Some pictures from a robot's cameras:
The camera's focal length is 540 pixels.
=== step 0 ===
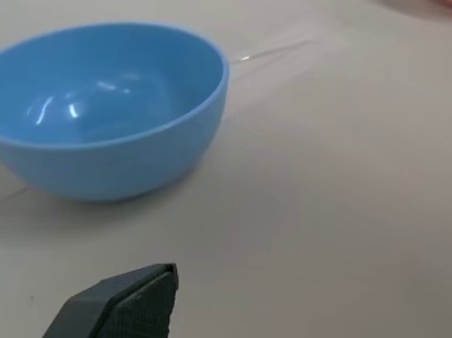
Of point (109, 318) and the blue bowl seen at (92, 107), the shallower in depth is point (109, 318).
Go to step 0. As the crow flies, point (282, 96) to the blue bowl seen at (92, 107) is 12 centimetres.
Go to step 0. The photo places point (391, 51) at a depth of 43 centimetres.
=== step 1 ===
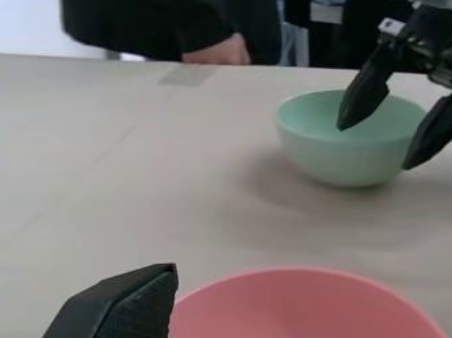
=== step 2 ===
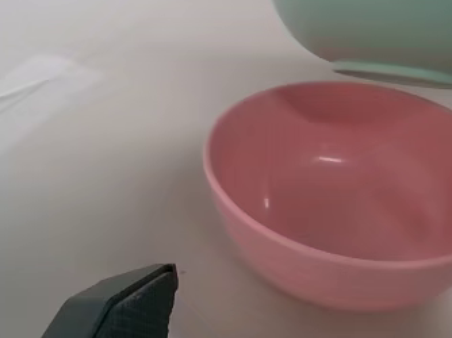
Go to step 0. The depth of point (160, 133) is 25 centimetres.
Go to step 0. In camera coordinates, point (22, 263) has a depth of 27 centimetres.
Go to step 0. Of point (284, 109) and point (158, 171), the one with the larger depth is point (284, 109).
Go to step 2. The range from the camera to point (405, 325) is 21 centimetres.
